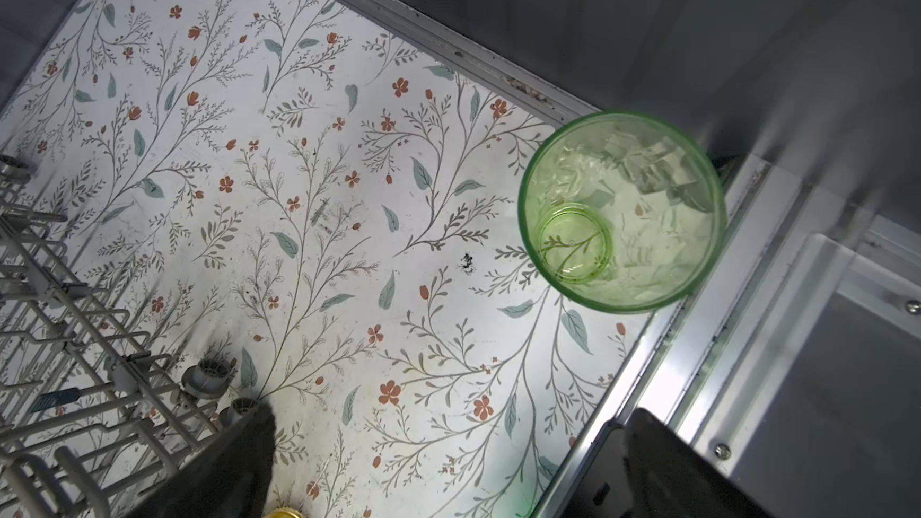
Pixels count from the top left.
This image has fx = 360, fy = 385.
Operator: The dish rack at pixel x=109, y=453 would fall on which page of a book spread, right or left, if the image is printed as-is?
Robot: left
Operator: To keep the part of the dish rack at pixel x=109, y=453 in the shot while discarding one half, right or left, which half goes?
Robot: right
